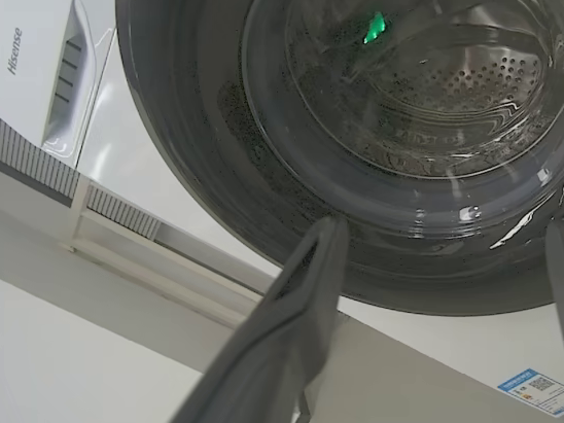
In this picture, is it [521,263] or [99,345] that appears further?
[99,345]

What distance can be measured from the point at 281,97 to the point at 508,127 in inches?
8.10

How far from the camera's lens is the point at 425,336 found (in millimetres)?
599

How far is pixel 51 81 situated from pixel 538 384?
62.2 centimetres

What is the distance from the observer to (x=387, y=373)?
1.30m

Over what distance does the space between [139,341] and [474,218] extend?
1334 millimetres

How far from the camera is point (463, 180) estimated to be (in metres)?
0.46

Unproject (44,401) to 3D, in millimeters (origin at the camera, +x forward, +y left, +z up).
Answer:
(1586, 593, -488)

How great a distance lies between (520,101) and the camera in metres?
0.40

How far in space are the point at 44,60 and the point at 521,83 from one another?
418mm

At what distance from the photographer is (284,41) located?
426 millimetres

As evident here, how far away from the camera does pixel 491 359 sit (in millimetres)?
595

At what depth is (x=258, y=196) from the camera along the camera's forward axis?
50.5 cm

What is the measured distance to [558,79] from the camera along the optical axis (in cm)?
36.7

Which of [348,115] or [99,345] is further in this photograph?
[99,345]

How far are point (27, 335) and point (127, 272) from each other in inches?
13.54

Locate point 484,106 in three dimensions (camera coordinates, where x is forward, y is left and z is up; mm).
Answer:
(416, -173, 90)

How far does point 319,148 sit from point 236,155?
2.93 inches

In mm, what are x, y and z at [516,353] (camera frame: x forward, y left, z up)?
(573, -271, -172)

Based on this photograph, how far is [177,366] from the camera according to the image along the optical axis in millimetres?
1615
